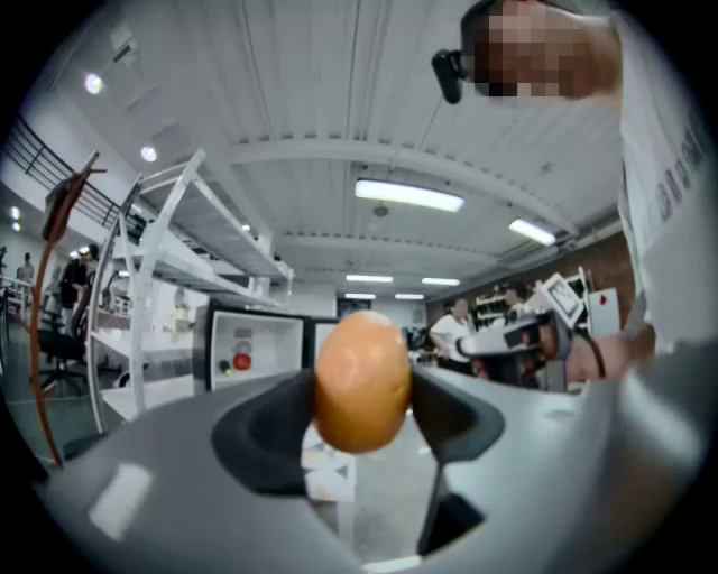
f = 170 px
farthest of the point at (x=318, y=172) and the orange near (x=361, y=382)	the point at (x=318, y=172)
farthest of the point at (x=257, y=276) and the point at (x=352, y=257)	the point at (x=352, y=257)
farthest of the point at (x=224, y=321) and the point at (x=292, y=406)	the point at (x=224, y=321)
farthest of the point at (x=433, y=260) and the point at (x=416, y=309)	the point at (x=416, y=309)
dist the orange near (x=361, y=382) to the point at (x=416, y=309)	6.2 metres
distance between the point at (x=257, y=276) and the point at (x=318, y=172)	1.6 metres
straight-line distance the point at (x=352, y=257) to the point at (x=433, y=260)	2.0 metres
